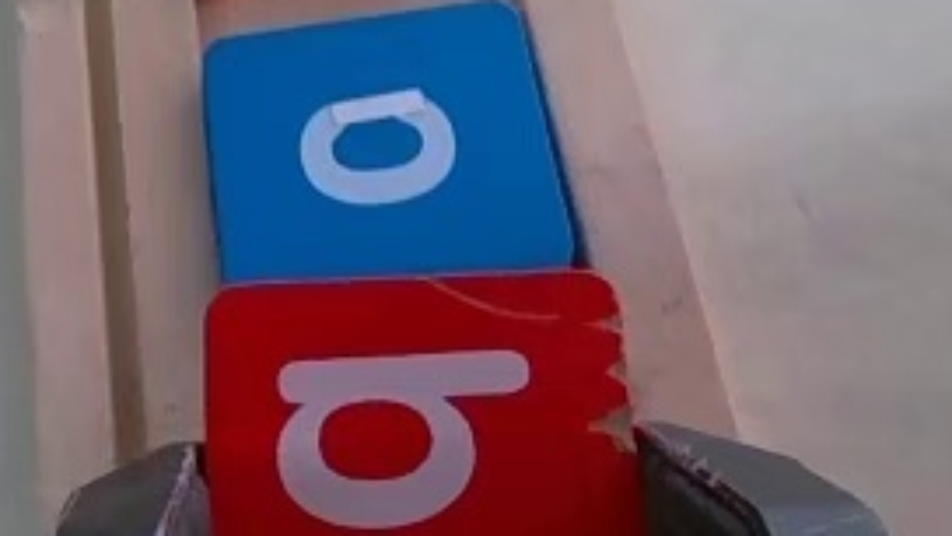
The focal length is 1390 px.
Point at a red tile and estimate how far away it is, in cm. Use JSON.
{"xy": [418, 446], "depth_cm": 9.8}
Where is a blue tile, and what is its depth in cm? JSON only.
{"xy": [372, 141], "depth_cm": 12.8}
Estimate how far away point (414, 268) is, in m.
0.123
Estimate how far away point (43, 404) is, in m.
0.127
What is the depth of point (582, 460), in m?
0.097
